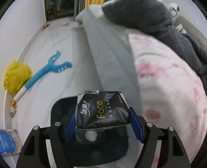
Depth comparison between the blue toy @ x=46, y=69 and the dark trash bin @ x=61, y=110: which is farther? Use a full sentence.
When the blue toy @ x=46, y=69 and the dark trash bin @ x=61, y=110 are compared by camera distance, the farther is the blue toy.

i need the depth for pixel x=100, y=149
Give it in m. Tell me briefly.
The distance from the camera to pixel x=100, y=149 is 0.329 m.

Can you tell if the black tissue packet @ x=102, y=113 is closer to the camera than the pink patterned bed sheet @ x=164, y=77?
Yes

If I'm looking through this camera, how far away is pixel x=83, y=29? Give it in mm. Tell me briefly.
The range from the camera to pixel x=83, y=29 is 1046 mm.

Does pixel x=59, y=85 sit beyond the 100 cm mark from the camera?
No

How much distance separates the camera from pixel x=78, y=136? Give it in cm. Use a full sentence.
From the viewpoint of this photo, pixel x=78, y=136 is 39.1 cm away.

